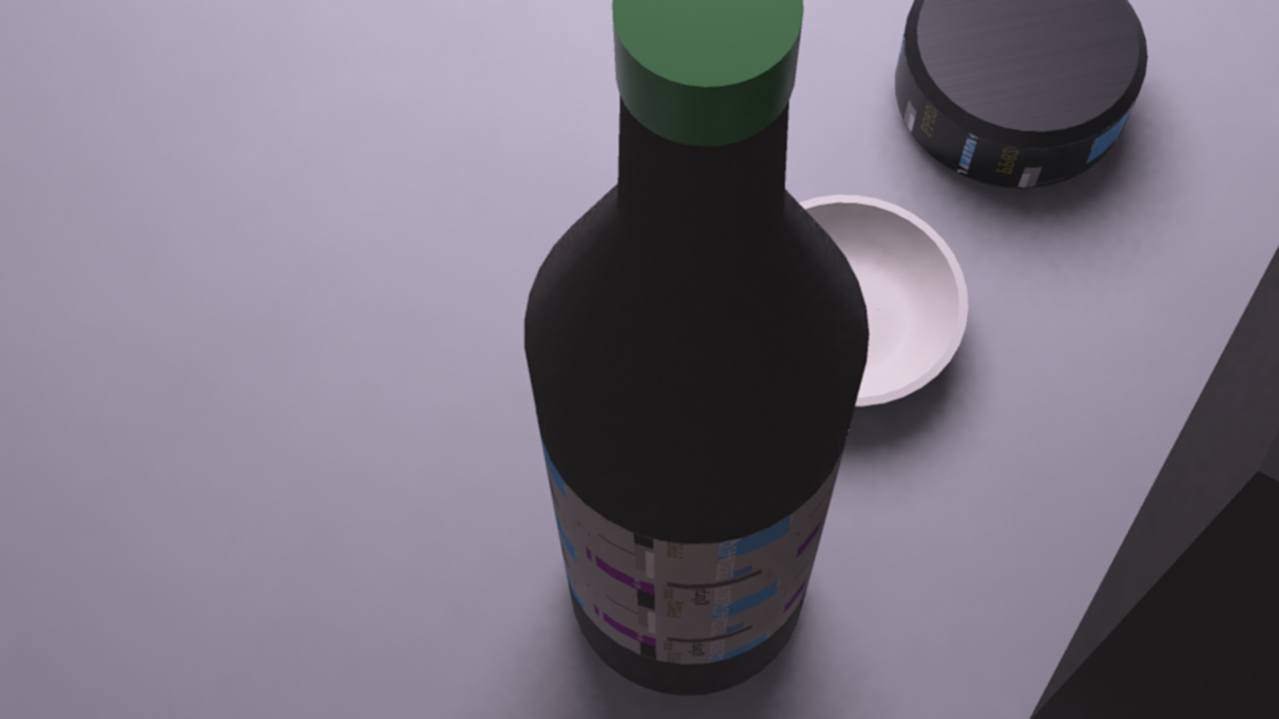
Operator: Please compare the can near [1019, 85] and the bottle near [695, 357] and say which is nearer to the camera.
1) the can
2) the bottle
Robot: 2
Operator: How far is point [991, 31] from where the picture was taken?
1) 57.6 cm
2) 38.6 cm
Robot: 1
Operator: So how far is the bottle near [695, 357] from point [587, 237]?
1) 3.4 cm
2) 2.3 cm
3) 1.5 cm
Robot: 1
Operator: Quick one: depth of point [1091, 75]?
1) 27.3 cm
2) 56.7 cm
3) 39.4 cm
Robot: 2
Operator: Is point [587, 237] in front of point [620, 577], as seen from the camera?
1) No
2) Yes
Robot: 2
Operator: How far from the camera would you say point [792, 558] is?
1) 410.3 cm
2) 89.8 cm
3) 191.9 cm
4) 42.0 cm
Robot: 4
Operator: what depth is point [1057, 712] at
1) 86.7 cm
2) 48.4 cm
Robot: 2
Operator: Camera distance of point [11, 57]?
1) 62.0 cm
2) 98.0 cm
3) 155.0 cm
4) 39.2 cm
Robot: 1
